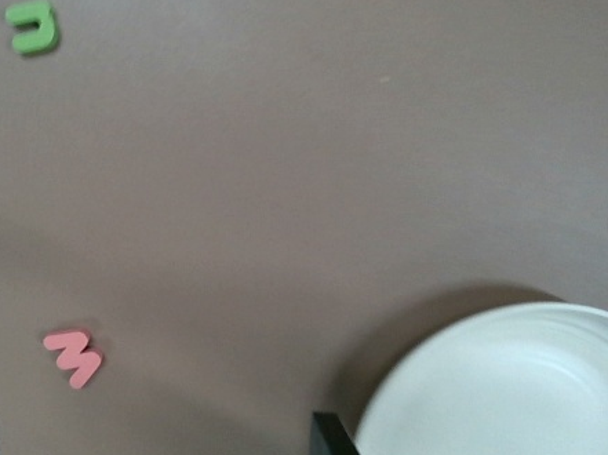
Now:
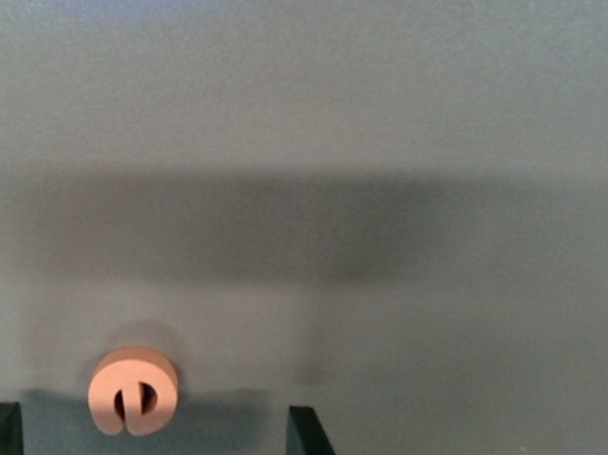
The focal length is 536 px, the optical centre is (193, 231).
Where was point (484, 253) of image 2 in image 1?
[109, 338]
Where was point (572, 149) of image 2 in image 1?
[160, 308]
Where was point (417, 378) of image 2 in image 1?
[61, 385]
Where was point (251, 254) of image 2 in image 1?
[6, 292]
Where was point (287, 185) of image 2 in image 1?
[32, 269]
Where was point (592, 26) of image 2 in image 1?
[179, 260]
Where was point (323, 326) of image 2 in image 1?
[26, 340]
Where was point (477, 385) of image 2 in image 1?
[89, 401]
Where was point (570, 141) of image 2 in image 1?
[159, 304]
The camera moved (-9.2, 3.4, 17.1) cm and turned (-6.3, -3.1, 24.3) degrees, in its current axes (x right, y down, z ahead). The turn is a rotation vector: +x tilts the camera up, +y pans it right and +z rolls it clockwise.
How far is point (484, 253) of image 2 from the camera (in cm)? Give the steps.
In image 1: (109, 338)
Lens distortion: small
Corrected for the turn = (109, 338) rotated by (6.3, 3.1, -24.3) degrees = (177, 297)
Parallax in x = 177 − 484 = -307 px
Pixels from centre = 177 − 193 = -16 px
Depth = (focal length × move right − pixels from centre × move ahead) ÷ parallax = (536 × (-9.2) − (-16) × 17.1) ÷ (-307) = (-4931.2 − (-273.6)) ÷ (-307) = -4657.6 ÷ (-307) = 15.2 cm
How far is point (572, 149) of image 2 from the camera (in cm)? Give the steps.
In image 1: (160, 308)
Lens distortion: small
Corrected for the turn = (160, 308) rotated by (6.3, 3.1, -24.3) degrees = (210, 251)
Parallax in x = 210 − 572 = -362 px
Pixels from centre = 210 − 193 = 17 px
Depth = (focal length × move right − pixels from centre × move ahead) ÷ parallax = (536 × (-9.2) − 17 × 17.1) ÷ (-362) = (-4931.2 − 290.7) ÷ (-362) = -5221.9 ÷ (-362) = 14.4 cm
